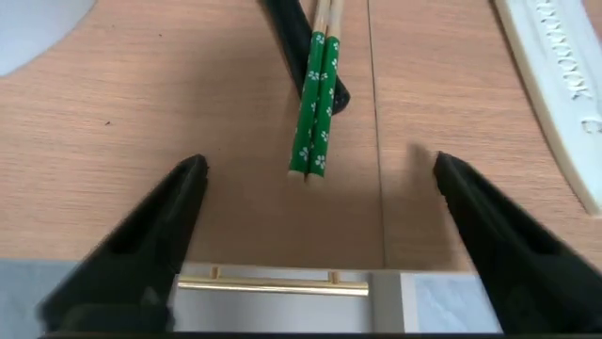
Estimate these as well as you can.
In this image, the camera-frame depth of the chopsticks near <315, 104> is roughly 14.7 centimeters.
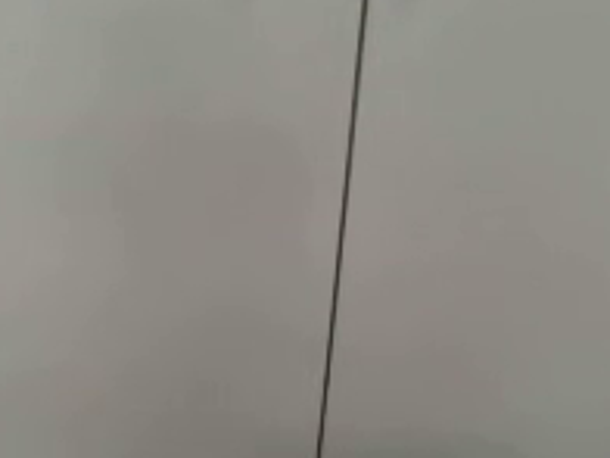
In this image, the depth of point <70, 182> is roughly 58.9 centimeters.
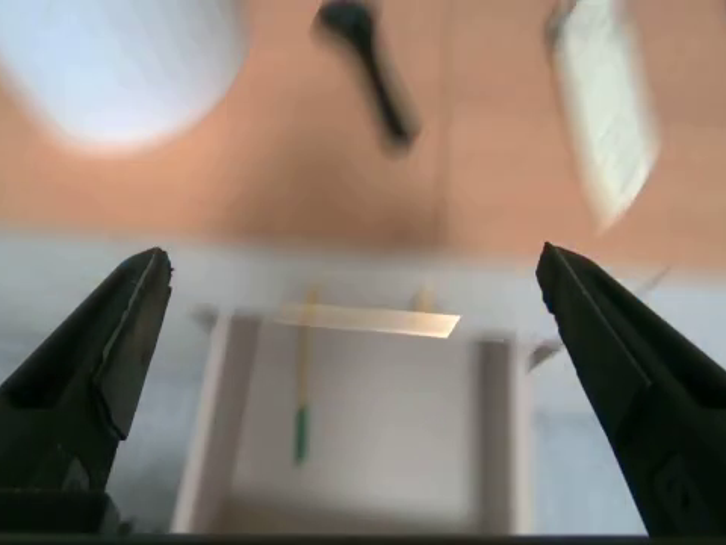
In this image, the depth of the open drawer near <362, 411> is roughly 64.6 centimeters.
